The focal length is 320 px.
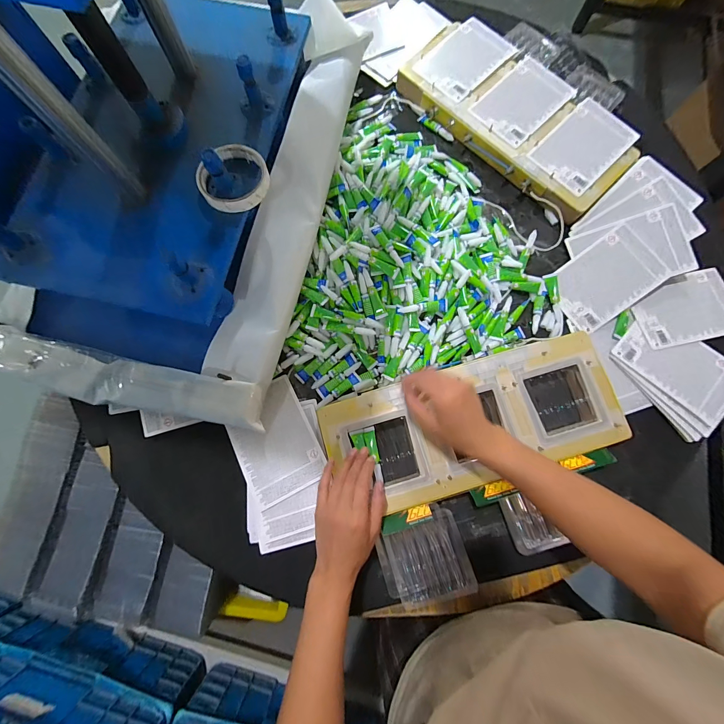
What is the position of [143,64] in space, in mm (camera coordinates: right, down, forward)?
(-317, -432, 460)

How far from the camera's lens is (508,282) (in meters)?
0.539

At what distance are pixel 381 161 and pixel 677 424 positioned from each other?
0.634 m

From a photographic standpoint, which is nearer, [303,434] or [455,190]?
[303,434]

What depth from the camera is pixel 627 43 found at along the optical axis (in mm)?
1690

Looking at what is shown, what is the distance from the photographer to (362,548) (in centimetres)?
38.2

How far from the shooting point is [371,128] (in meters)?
0.598

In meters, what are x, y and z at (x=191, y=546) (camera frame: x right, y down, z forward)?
(-0.256, 0.277, 0.481)

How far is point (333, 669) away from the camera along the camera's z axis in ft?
1.101

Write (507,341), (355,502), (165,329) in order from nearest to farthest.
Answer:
(355,502)
(165,329)
(507,341)

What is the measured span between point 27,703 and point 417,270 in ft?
2.719

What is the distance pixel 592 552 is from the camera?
1.112 ft

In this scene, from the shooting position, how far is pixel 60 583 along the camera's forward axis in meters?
0.568

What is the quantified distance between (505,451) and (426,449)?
0.113 meters

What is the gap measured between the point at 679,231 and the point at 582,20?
199.2 cm

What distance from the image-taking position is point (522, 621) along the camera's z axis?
40.1 centimetres

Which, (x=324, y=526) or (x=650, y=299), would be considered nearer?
(x=324, y=526)

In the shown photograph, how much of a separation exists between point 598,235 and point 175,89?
68.7 cm

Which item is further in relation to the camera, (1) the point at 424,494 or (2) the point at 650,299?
(2) the point at 650,299

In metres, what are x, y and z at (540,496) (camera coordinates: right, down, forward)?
(0.198, 0.149, 0.363)

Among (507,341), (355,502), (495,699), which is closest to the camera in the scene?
(495,699)

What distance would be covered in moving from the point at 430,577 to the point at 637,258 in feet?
1.934

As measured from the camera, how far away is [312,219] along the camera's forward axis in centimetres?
48.8
